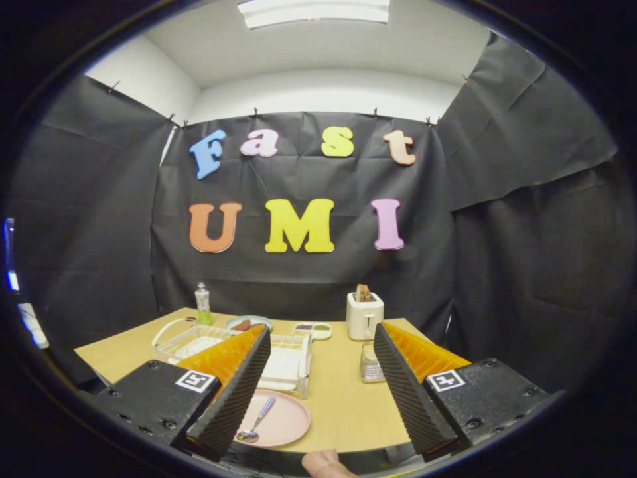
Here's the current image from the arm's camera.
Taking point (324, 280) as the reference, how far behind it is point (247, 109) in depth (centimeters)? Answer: About 18.9 centimetres.
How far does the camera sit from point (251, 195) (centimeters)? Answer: About 109.1 centimetres.
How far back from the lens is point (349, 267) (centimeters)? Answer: About 105.4 centimetres.
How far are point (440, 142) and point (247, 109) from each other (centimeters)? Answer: About 137.9 centimetres.
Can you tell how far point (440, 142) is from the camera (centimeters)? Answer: About 107.3 centimetres.
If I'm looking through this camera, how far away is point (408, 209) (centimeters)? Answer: About 107.0 centimetres.
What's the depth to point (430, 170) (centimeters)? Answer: About 109.6 centimetres.
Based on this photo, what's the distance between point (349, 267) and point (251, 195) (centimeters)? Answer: About 67.4 centimetres.
